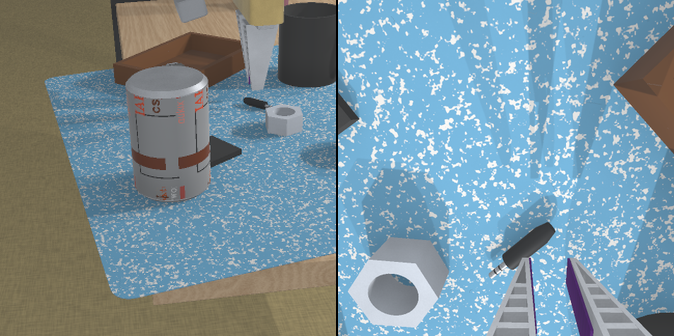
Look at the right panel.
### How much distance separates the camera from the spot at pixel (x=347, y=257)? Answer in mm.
142

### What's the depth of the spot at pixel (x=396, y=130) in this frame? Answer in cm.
12.2

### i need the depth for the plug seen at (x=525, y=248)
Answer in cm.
12.6

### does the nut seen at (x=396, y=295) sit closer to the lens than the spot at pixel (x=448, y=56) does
No

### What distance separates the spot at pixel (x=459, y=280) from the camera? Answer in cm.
14.4

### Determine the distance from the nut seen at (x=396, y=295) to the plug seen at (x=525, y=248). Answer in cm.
7.7

